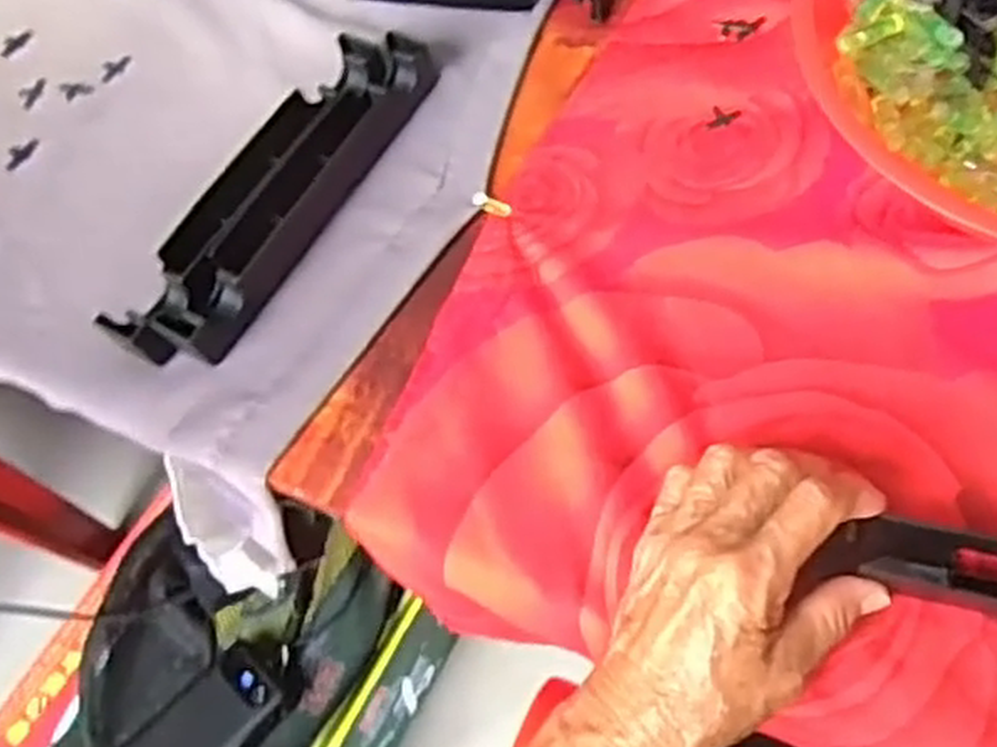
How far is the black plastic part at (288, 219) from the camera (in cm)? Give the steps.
Edges: (416, 40), (145, 357)
Real span: about 21.1 cm
Span in pixels = sqrt((416 - 145)^2 + (357 - 40)^2) = 417 px
Focal length: about 1000 px
Distance = focal length * real span / span in pixels = 1000 * 21.1 / 417 = 50.6 cm
